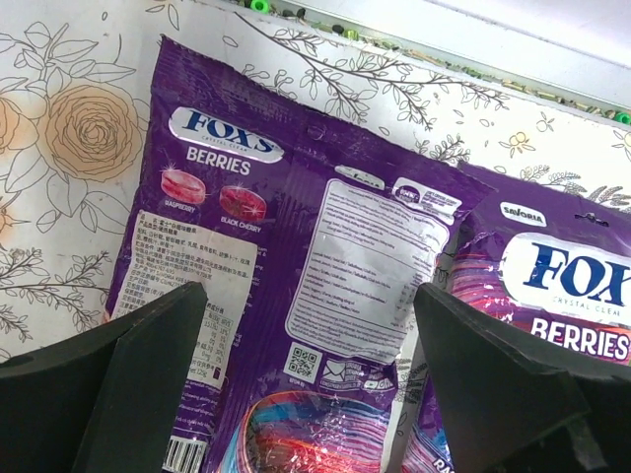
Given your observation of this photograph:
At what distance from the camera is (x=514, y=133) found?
18.4cm

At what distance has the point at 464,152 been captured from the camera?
0.181m

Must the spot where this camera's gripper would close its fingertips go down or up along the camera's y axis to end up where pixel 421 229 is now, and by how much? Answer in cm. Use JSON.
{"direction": "up", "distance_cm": 2.4}

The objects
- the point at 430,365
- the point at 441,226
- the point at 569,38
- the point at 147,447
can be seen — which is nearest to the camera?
the point at 147,447

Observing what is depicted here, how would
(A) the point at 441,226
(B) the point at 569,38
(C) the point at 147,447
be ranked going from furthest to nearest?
(B) the point at 569,38 > (A) the point at 441,226 > (C) the point at 147,447

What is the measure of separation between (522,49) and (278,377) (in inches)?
7.31

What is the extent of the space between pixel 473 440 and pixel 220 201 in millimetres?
107

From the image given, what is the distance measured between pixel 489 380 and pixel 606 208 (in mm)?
155

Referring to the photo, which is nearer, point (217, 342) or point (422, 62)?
point (217, 342)

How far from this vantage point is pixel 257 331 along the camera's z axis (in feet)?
0.464

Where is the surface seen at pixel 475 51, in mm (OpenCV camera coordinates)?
(74, -90, 179)

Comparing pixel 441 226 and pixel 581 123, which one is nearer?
pixel 441 226

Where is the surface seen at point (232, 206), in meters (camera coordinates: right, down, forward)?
(-0.031, -0.013, 0.138)

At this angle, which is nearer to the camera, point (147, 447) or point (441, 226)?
point (147, 447)

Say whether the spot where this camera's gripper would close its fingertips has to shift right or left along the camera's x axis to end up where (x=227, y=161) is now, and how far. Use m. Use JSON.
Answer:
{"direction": "left", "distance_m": 0.029}

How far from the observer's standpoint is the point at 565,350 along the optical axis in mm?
83

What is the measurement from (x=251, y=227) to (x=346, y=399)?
2.90 inches

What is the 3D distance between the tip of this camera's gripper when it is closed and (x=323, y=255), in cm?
1.8

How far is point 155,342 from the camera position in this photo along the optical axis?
0.344 feet

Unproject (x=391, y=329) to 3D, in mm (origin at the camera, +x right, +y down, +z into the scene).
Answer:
(29, 34, 150)

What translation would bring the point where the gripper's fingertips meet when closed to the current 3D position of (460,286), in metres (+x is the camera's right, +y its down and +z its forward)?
(0.066, 0.001, 0.018)

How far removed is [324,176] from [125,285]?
0.278 feet

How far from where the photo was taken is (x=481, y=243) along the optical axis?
16.6cm

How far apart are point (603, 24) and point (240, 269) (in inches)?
8.40

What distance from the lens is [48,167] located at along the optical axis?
0.154 m

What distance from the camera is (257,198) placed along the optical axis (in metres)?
0.138

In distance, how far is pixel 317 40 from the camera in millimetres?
167
